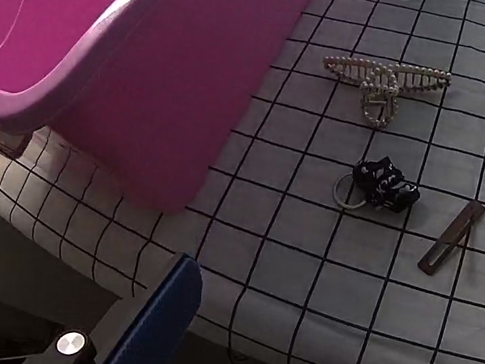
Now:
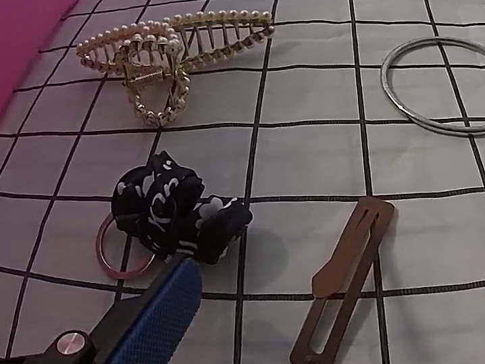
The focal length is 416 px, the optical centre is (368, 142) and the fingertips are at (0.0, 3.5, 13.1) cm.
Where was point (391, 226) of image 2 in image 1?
[480, 217]
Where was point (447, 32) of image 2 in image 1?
out of view
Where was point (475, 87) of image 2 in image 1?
out of view
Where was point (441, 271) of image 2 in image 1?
out of view
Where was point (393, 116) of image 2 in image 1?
out of view
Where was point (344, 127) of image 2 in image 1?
[475, 158]
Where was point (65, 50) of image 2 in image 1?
[305, 45]
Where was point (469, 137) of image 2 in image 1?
out of view
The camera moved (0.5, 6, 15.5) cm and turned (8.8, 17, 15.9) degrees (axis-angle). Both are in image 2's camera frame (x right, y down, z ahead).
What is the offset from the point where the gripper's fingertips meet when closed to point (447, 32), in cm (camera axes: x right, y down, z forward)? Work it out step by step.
In image 1: out of view, so can't triangulate
Estimated depth ≈ 23.3 cm
Right of the camera ≈ 4.6 cm
Down from the camera ≈ -6.4 cm
From the fingertips = (right, down, depth) − fingertips = (4.6, -6.4, 23.3) − (0.0, 3.5, 13.1) = (4.6, -9.9, 10.2) cm
Between the fingers? no
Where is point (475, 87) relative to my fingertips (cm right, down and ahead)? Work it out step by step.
In image 1: out of view, so can't triangulate
Estimated depth ≈ 20.2 cm
Right of the camera ≈ 5.4 cm
Down from the camera ≈ -2.8 cm
From the fingertips = (right, down, depth) − fingertips = (5.4, -2.8, 20.2) − (0.0, 3.5, 13.1) = (5.4, -6.3, 7.1) cm
Between the fingers? no
